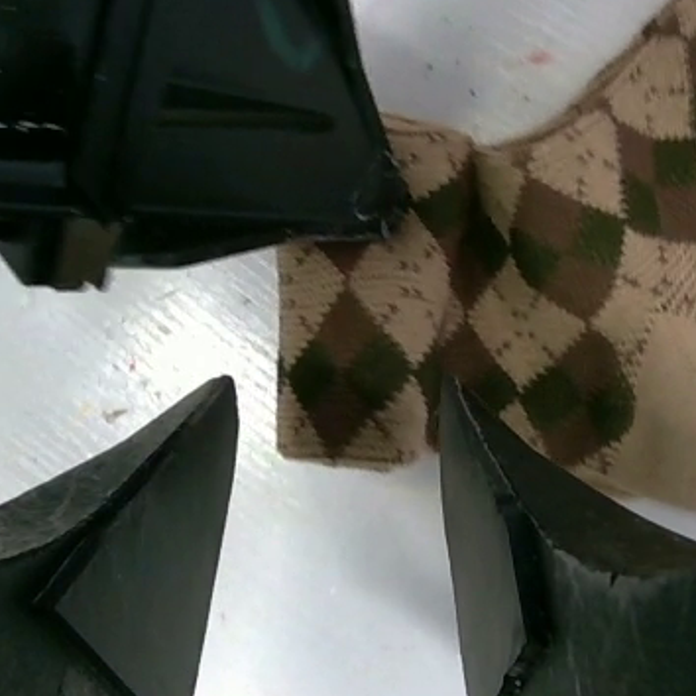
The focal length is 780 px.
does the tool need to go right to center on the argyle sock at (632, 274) yes
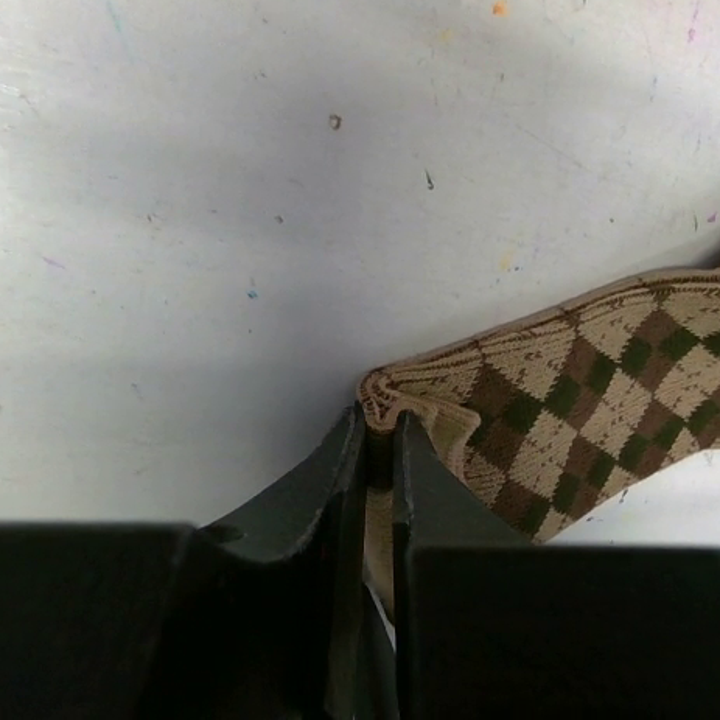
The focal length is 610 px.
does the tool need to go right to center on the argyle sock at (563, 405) yes
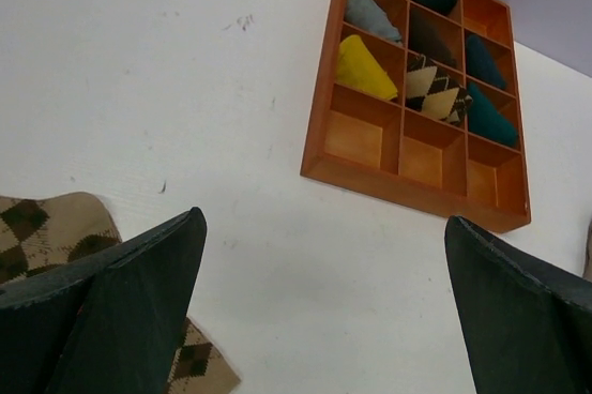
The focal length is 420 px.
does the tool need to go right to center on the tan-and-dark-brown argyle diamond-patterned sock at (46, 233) no
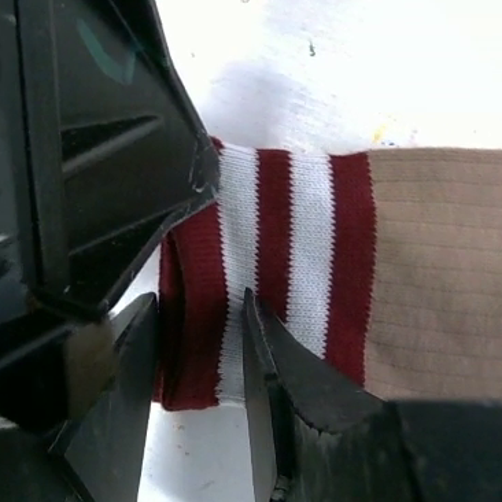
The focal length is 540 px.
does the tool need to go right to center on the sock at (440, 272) yes
